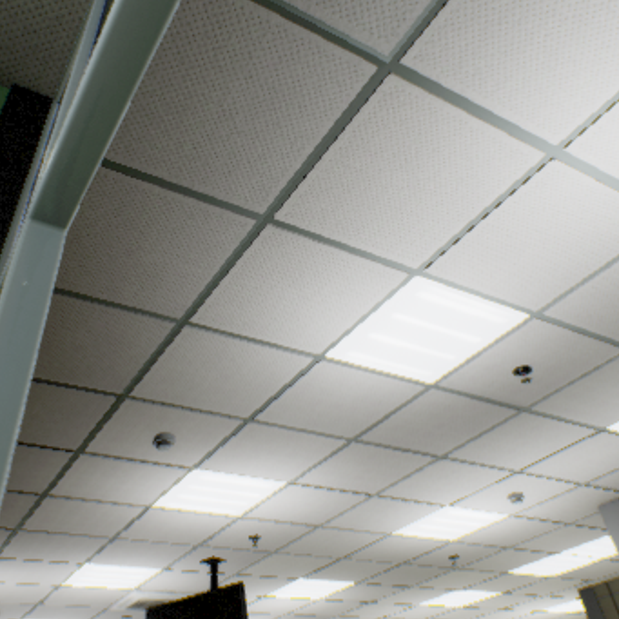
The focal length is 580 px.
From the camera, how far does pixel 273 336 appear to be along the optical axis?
377 cm

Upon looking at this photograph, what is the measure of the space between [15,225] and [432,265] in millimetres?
2277

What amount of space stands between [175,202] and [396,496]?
15.4 feet

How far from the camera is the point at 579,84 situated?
2.42 m

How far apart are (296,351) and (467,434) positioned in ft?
6.99

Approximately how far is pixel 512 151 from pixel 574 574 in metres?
9.45

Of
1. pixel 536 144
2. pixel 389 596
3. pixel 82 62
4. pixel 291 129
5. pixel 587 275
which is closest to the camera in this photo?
pixel 82 62

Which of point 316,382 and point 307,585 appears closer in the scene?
point 316,382

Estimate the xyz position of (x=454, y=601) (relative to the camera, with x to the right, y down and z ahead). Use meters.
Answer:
(2.40, 4.79, 11.13)

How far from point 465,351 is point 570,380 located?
1.08 meters

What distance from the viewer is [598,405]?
5.14 metres

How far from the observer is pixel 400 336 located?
393 cm

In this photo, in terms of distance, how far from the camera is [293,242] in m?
3.04

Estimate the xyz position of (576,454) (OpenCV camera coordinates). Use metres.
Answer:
(2.49, 1.29, 6.01)

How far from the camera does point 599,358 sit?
4.47 metres

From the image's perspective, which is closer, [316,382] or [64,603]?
[316,382]

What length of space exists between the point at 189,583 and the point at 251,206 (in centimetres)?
717

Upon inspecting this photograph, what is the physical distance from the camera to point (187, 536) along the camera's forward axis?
6873 mm

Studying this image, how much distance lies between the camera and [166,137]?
93.8 inches

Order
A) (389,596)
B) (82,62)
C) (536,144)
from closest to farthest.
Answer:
(82,62), (536,144), (389,596)

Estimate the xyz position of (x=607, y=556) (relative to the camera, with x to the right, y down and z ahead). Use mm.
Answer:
(4241, 3409, 9472)

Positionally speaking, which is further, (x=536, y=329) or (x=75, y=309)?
(x=536, y=329)

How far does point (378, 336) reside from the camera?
3.91 m
